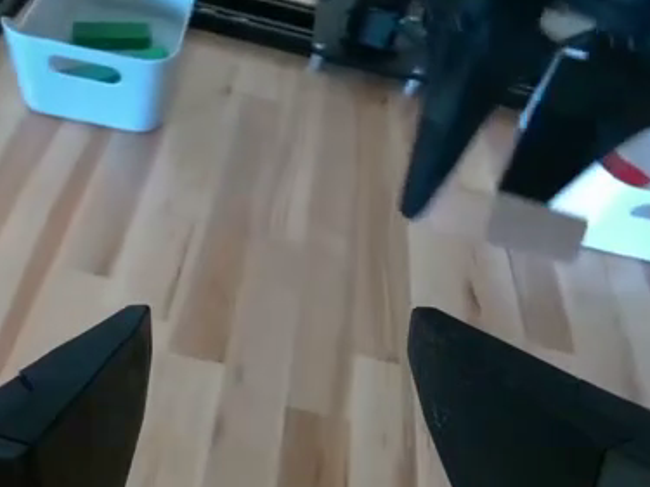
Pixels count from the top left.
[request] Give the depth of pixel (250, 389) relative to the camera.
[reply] 36.7cm
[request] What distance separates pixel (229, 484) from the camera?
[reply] 32.8cm
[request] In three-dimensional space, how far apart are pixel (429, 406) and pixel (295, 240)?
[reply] 35.8cm
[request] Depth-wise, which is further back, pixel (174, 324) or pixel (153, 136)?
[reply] pixel (153, 136)
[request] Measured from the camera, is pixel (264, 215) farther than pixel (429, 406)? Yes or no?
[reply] yes
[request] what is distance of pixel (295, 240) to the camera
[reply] 45.6cm
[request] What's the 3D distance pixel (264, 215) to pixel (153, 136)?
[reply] 12.6cm
